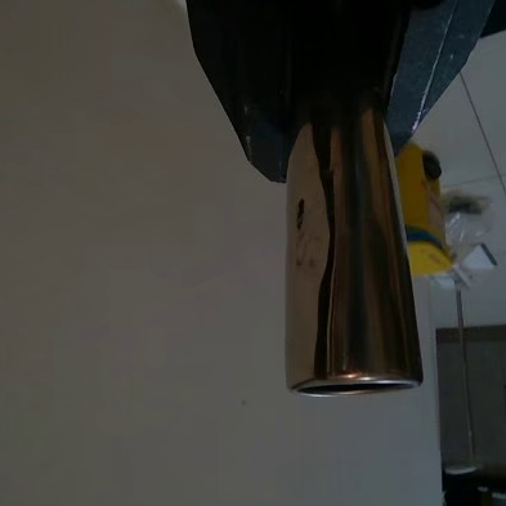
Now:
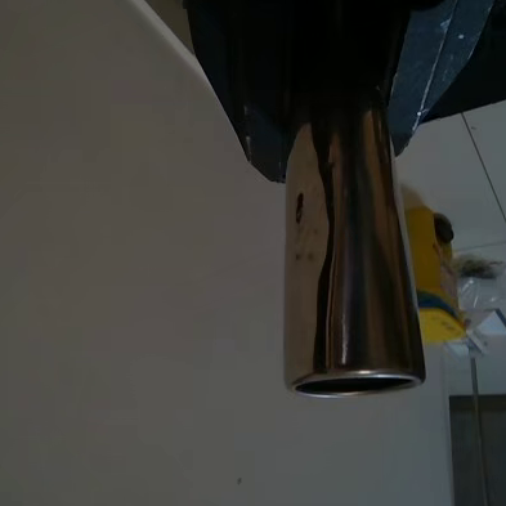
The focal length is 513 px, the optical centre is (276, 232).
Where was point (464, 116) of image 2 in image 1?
hidden
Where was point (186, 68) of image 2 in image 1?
[176, 8]
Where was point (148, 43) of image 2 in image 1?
out of view
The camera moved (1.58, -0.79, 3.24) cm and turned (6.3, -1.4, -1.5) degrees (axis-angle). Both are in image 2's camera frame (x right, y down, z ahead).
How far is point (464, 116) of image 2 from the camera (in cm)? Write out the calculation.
Match in image 1: hidden, so can't triangulate
Depth ≈ 110.5 cm
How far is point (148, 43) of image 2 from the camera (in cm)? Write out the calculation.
Match in image 1: out of view, so can't triangulate
Depth ≈ 85.0 cm
